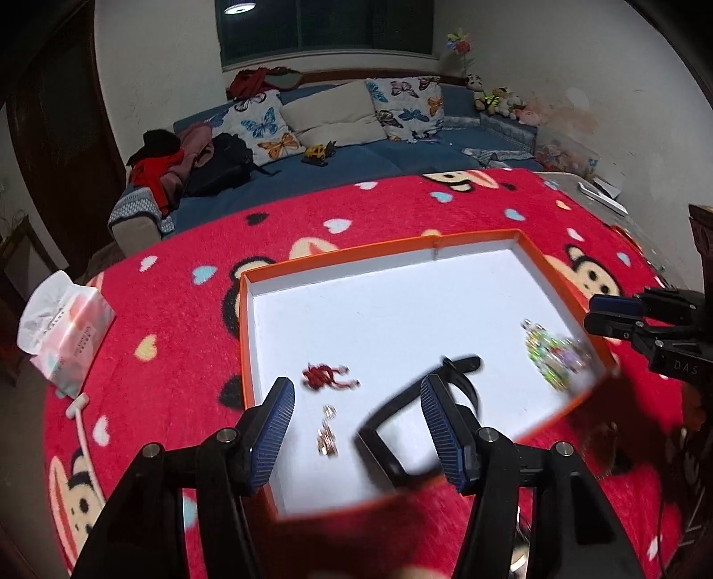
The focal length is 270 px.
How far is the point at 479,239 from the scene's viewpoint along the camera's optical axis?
26.7 cm

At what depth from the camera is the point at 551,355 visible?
19.8cm

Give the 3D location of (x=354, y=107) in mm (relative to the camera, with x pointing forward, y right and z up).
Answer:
(1357, -19, 1255)

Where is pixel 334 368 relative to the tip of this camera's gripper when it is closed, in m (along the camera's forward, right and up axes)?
(0.070, -0.016, -0.009)

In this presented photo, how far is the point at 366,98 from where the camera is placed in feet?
4.440

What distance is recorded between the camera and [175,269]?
27.9 centimetres

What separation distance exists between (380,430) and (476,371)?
8.8 centimetres

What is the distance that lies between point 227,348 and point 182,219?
1038 mm

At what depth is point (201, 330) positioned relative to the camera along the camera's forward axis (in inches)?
8.90

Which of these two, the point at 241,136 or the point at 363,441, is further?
the point at 241,136

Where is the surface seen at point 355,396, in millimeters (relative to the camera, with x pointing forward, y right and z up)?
(188, -1, -61)

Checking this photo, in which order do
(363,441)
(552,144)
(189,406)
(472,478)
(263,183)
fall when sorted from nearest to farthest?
1. (472,478)
2. (363,441)
3. (189,406)
4. (263,183)
5. (552,144)

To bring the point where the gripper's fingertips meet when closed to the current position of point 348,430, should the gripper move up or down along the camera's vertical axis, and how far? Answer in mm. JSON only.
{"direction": "down", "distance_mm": 46}

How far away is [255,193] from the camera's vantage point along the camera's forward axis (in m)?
1.038

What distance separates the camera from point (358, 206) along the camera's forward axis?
1.110 feet

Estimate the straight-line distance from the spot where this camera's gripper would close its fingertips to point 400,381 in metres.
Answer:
0.074

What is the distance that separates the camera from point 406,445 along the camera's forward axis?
0.545 ft

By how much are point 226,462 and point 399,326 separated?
0.584 ft

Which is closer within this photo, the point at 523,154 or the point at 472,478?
the point at 472,478

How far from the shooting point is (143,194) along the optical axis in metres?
0.798

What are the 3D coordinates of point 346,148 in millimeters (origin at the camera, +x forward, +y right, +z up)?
(1345, -57, 901)

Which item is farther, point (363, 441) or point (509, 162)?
point (509, 162)

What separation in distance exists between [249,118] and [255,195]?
612 mm

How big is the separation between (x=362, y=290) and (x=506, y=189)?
0.347 metres

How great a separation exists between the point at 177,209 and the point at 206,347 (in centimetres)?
113.2

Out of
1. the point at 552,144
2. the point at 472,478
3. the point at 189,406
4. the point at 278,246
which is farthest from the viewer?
the point at 552,144

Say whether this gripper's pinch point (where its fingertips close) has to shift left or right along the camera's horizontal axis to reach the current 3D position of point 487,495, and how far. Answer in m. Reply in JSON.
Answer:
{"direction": "right", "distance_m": 0.033}
